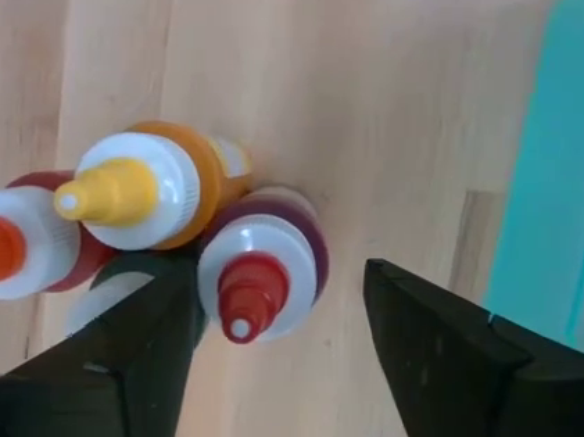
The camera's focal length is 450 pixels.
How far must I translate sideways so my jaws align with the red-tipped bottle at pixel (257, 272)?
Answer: 0.008 m to the left
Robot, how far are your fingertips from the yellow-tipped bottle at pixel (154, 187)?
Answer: 0.040 m
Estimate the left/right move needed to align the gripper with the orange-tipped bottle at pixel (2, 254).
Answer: 0.065 m to the left
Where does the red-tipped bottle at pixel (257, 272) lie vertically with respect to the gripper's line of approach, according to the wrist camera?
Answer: 0.011 m up
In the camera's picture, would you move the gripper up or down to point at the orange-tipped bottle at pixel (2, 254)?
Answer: up
